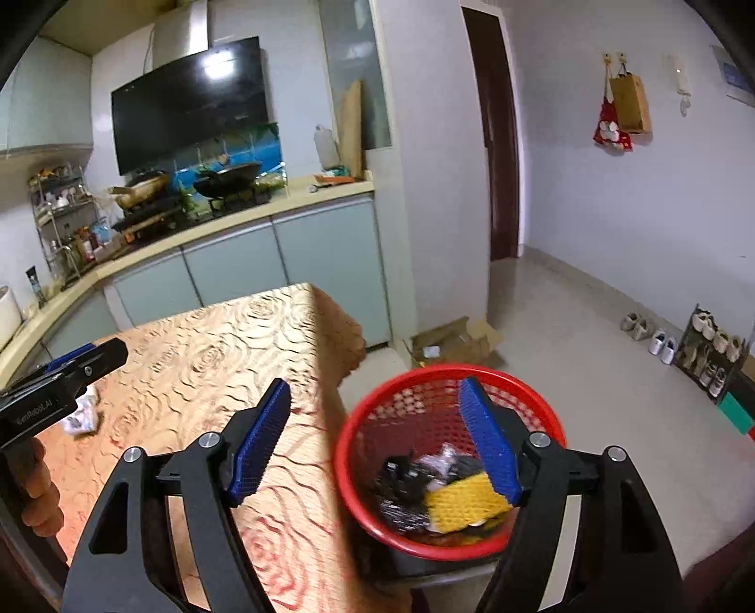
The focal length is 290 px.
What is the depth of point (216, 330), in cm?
43.4
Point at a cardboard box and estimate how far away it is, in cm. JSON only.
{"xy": [462, 341], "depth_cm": 100.8}
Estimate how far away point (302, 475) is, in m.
0.21
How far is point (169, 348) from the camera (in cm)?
40.3
